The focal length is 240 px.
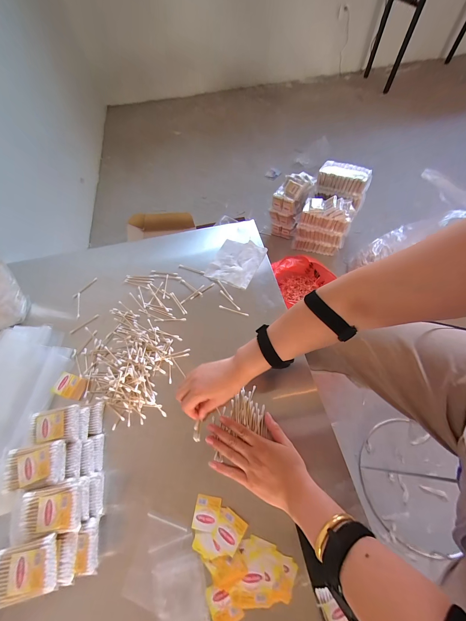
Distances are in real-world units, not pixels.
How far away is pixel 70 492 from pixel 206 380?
233mm

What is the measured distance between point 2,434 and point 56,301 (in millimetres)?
361

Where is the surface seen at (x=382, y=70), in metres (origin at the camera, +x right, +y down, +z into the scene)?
(0.925, -1.487, 1.493)

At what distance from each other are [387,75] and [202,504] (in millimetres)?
2334

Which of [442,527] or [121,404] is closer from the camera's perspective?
[121,404]

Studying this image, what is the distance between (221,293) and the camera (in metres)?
0.581

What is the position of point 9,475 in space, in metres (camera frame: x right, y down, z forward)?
(-0.315, 0.233, 0.341)

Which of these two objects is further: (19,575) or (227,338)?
(227,338)

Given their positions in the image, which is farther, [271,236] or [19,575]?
[271,236]

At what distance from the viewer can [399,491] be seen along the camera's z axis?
72.9 centimetres

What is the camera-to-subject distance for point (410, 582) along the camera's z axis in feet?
0.781

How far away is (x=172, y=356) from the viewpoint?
1.641ft

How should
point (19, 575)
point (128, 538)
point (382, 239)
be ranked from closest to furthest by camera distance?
1. point (19, 575)
2. point (128, 538)
3. point (382, 239)

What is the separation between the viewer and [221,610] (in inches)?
12.92

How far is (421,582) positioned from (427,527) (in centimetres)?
65.3

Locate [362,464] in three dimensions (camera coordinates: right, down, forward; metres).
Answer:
(0.416, 0.493, 0.775)

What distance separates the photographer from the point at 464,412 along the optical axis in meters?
0.376

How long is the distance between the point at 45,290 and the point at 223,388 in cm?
59.2

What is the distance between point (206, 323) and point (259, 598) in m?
0.433

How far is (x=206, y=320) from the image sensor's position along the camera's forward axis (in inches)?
21.46

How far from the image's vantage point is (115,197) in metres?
1.580

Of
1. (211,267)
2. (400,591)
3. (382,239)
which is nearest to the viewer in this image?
(400,591)

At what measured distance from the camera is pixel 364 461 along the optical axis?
77.8cm
